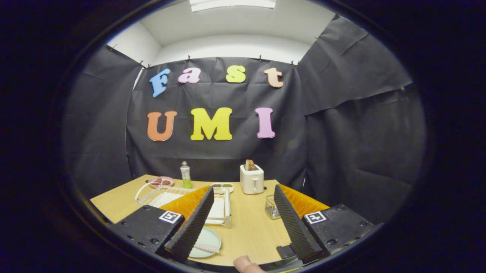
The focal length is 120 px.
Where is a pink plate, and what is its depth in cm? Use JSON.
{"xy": [161, 182], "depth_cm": 68.5}
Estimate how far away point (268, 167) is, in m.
1.060
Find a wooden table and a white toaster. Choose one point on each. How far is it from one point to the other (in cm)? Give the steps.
Wooden table: at (251, 227), depth ≈ 34.2 cm
White toaster: at (251, 179), depth ≈ 66.8 cm
Gap in the image plane ≈ 12.0 cm
Depth gap = 66.8 - 34.2 = 32.6 cm
Straight-line distance = sqrt(gap in the image plane^2 + depth gap^2) = sqrt(12.0^2 + 32.6^2) = 34.7 cm
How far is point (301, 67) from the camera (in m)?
1.028
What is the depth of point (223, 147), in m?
0.999
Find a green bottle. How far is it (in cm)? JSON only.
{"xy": [185, 175], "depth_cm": 69.5}
